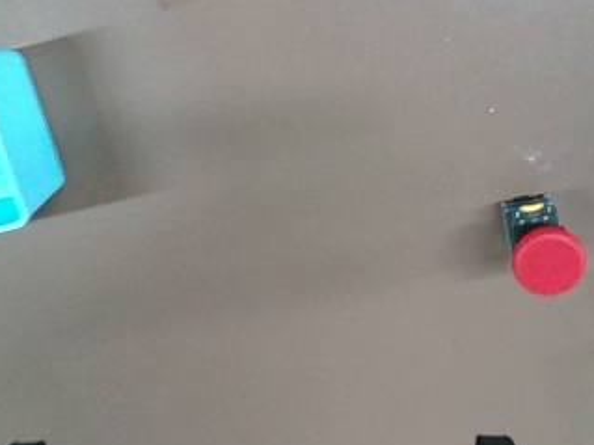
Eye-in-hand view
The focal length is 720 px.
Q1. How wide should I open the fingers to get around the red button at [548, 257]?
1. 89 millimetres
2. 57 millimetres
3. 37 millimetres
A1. 3

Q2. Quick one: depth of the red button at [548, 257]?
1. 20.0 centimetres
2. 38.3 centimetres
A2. 2

